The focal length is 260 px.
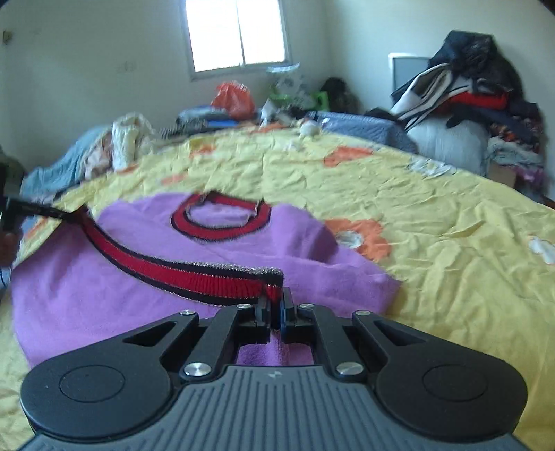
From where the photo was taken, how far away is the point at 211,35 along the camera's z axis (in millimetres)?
1865

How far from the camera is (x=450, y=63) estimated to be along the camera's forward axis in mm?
1067

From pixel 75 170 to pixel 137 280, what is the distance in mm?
1012

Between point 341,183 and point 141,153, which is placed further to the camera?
point 141,153

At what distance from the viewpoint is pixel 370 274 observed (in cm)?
20.5

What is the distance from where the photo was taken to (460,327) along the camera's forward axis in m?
0.149

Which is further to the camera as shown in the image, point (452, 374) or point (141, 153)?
point (141, 153)

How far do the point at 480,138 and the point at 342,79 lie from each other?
185.8 centimetres

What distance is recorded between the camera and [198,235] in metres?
0.313

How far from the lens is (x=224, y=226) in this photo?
0.322 metres

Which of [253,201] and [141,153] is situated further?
[141,153]

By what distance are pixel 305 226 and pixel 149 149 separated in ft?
2.642

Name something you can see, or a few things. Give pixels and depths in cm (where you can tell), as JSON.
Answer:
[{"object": "orange bag", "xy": [232, 97], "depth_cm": 150.3}, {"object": "yellow bedspread", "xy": [450, 243], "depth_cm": 23.0}, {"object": "red neck band", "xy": [222, 218]}, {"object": "small purple sweater", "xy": [104, 288], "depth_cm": 22.8}]

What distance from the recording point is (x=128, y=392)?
43mm

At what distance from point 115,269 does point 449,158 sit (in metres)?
1.741

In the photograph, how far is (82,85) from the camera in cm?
145.4

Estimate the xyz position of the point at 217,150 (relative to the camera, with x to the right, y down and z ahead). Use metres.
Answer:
(-0.159, -0.229, 0.681)

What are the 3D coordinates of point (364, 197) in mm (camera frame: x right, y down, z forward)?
(126, -50, 350)
